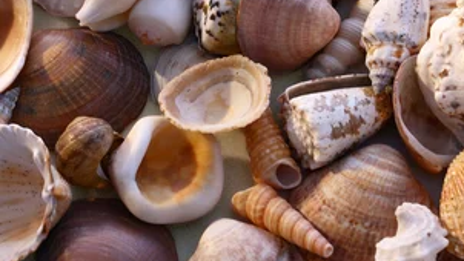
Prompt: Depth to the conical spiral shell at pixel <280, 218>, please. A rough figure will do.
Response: About 18in.

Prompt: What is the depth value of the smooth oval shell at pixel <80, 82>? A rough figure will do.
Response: About 19in.

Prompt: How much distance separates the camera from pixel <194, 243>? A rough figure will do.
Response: About 19in.

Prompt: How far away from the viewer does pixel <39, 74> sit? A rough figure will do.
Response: About 19in.

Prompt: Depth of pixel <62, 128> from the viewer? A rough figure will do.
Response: About 19in.

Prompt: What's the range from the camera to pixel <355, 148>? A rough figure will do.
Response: About 19in.

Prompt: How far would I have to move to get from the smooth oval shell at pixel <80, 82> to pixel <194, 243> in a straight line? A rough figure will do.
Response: About 2in.

